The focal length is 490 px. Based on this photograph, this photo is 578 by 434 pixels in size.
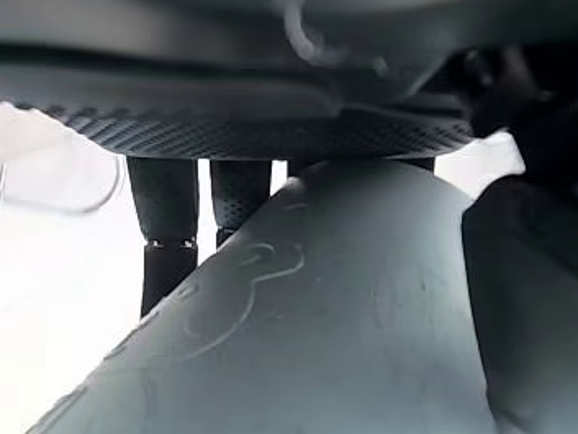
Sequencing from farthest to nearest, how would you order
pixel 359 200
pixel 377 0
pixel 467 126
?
pixel 359 200 > pixel 467 126 > pixel 377 0

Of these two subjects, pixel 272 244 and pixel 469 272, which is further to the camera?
pixel 272 244

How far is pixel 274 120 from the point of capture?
0.08 meters

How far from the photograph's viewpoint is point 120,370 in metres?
0.07

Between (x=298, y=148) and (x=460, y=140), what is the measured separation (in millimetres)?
28

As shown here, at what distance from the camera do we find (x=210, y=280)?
3.40 inches

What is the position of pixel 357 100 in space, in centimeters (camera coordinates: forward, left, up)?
(6.4, -0.9, 1.4)

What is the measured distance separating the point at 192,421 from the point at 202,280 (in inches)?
1.15

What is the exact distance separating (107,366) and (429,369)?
0.167 ft

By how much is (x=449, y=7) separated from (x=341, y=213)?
5.1 cm

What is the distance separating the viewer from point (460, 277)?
8.6 centimetres

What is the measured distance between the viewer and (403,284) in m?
0.08

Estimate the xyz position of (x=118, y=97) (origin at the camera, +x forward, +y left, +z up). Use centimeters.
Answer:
(6.1, 2.1, 1.4)

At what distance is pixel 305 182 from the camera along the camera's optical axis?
0.348 feet

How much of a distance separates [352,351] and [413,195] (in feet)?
0.13

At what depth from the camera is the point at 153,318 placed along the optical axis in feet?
0.28

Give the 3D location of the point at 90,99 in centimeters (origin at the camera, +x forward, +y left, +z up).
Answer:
(6.2, 2.4, 1.4)

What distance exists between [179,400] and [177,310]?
0.066 ft

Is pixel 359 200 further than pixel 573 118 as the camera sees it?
Yes

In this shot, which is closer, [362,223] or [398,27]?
[398,27]

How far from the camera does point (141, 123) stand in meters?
0.08

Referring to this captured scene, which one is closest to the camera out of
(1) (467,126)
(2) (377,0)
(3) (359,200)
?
(2) (377,0)

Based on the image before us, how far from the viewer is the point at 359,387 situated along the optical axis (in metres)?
0.07
